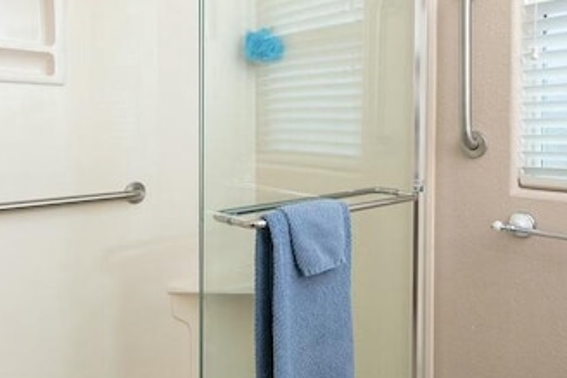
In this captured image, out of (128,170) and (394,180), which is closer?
(394,180)

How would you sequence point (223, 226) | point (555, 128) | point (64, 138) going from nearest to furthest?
point (223, 226)
point (555, 128)
point (64, 138)

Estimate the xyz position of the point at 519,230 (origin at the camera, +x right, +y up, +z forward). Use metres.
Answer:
(0.58, -0.11, 1.35)

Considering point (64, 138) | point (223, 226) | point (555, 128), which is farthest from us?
point (64, 138)

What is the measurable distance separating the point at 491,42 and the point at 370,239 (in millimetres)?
585

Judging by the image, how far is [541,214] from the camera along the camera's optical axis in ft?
4.47

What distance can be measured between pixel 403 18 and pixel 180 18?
0.77 meters

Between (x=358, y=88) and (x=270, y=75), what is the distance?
1.05 feet

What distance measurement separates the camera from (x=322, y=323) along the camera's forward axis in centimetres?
115

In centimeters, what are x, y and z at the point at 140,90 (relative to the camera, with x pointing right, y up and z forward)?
(-47, 32, 179)

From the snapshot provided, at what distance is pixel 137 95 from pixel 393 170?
2.83 ft

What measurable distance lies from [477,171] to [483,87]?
8.6 inches

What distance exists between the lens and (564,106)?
1329 mm

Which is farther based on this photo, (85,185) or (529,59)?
(85,185)

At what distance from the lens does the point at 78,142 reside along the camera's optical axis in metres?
1.65

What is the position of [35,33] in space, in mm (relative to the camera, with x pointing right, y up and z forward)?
(-700, 434, 1543)

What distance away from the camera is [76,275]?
5.43ft

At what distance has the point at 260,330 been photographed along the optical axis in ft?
3.44

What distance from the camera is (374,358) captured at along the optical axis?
4.77 feet

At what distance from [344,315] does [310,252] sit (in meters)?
0.21

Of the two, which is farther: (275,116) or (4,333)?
(4,333)

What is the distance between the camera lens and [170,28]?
72.9 inches

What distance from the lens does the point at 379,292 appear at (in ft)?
4.81
